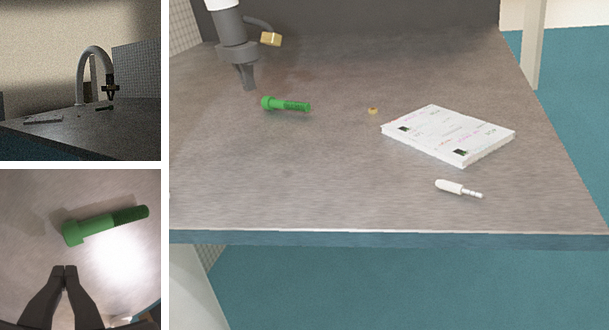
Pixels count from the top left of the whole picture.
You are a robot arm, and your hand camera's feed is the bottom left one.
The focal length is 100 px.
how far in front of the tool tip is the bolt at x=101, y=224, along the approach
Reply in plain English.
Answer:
For the fingertips to be even with the bolt at x=101, y=224, the arm must advance 3.2 cm.
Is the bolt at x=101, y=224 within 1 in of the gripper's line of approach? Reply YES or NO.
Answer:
NO
